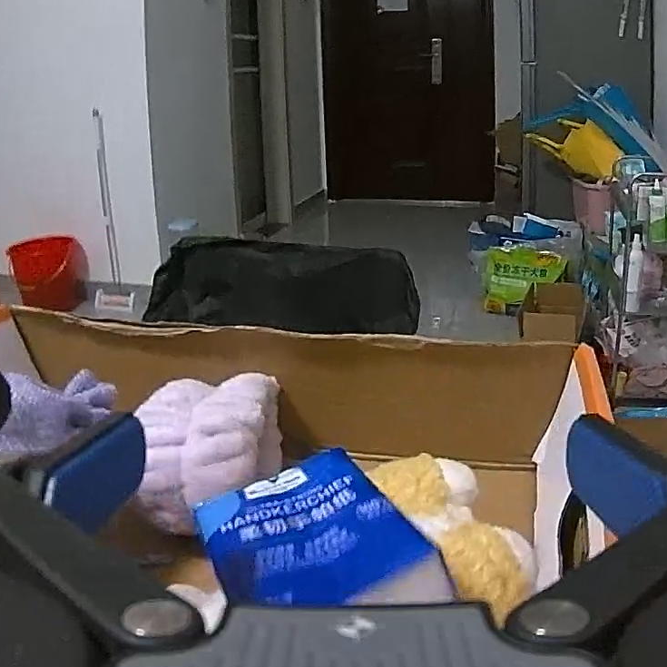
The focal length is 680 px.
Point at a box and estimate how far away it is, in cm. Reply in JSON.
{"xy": [555, 308], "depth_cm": 201.3}
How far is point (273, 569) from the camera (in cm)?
15.7
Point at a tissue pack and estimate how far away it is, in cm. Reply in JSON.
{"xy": [313, 534], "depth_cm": 17.0}
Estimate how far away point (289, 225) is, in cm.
415.0
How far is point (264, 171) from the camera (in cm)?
406.2
